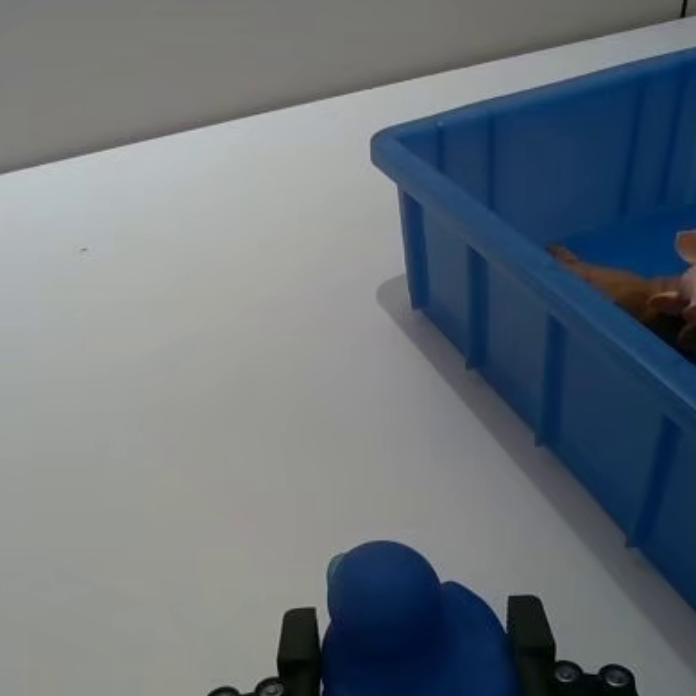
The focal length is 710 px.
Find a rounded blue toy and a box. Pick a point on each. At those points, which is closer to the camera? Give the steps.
Rounded blue toy: pixel (417, 664), depth: about 14.1 cm
Box: pixel (550, 118), depth: about 26.8 cm
Depths: 14.1 < 26.8
Closer: rounded blue toy
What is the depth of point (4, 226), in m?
0.367
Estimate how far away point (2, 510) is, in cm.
22.3
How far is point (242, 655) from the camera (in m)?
0.191
